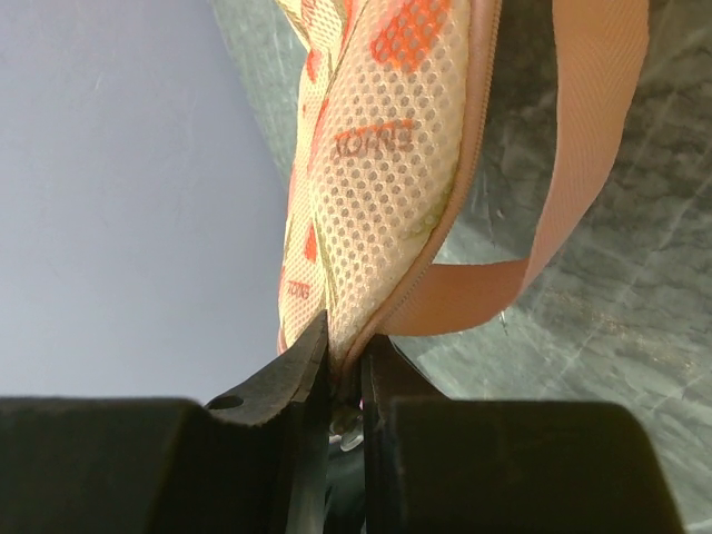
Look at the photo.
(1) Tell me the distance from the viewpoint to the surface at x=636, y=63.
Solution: About 115 mm.
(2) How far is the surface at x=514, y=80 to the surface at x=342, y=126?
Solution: About 86 mm.
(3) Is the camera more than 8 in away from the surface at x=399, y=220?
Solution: No.
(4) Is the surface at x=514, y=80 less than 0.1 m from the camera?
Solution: No.
